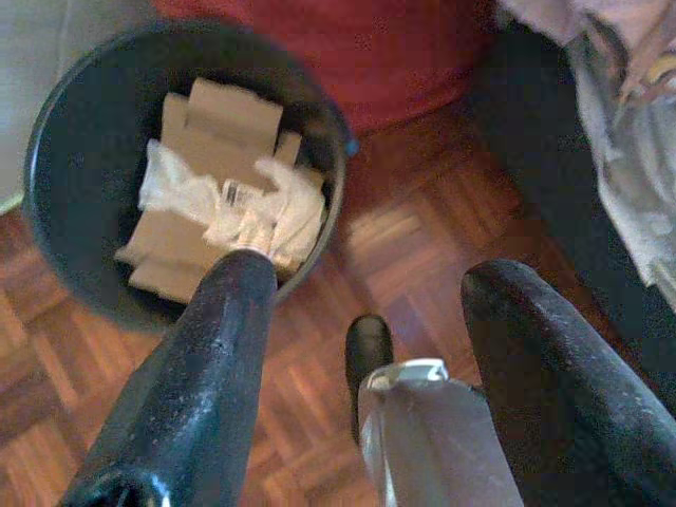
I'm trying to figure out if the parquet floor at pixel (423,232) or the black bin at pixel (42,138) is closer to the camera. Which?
the black bin
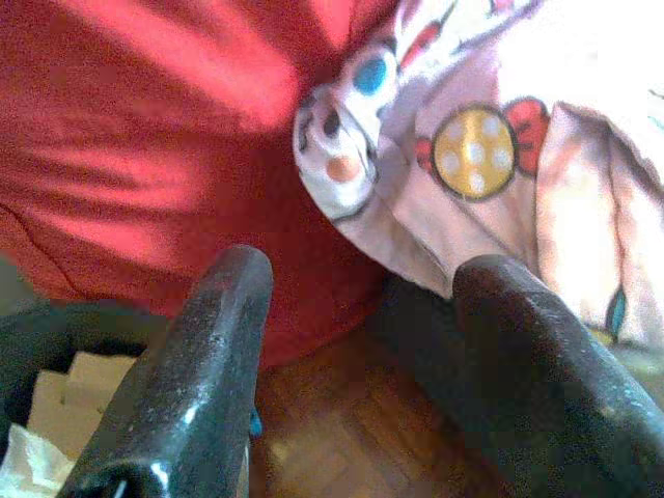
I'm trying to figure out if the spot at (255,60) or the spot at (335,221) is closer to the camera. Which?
the spot at (255,60)
